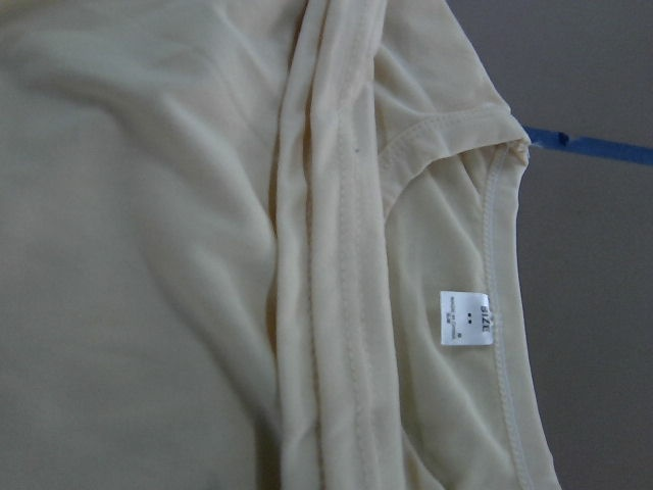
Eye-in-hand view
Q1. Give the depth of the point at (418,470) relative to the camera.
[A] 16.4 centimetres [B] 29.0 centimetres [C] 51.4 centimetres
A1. [A] 16.4 centimetres

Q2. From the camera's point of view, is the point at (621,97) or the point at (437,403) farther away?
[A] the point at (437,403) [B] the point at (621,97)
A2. [B] the point at (621,97)

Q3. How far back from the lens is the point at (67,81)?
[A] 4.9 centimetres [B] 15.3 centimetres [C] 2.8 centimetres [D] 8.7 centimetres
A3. [B] 15.3 centimetres

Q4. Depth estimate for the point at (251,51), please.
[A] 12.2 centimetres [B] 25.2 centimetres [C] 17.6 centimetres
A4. [C] 17.6 centimetres

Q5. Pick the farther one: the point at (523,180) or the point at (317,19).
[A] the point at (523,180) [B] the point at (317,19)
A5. [A] the point at (523,180)

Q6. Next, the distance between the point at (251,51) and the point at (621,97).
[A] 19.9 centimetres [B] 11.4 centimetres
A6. [A] 19.9 centimetres

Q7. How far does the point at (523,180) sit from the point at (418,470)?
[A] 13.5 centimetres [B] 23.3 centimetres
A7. [A] 13.5 centimetres

